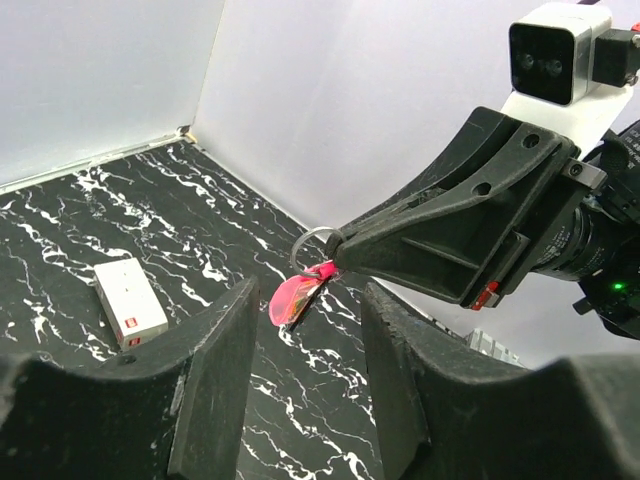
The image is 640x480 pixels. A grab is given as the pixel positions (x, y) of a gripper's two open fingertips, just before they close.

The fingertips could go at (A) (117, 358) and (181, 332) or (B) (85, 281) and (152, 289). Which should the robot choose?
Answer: B

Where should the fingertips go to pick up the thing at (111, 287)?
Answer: [[101, 336], [169, 320]]

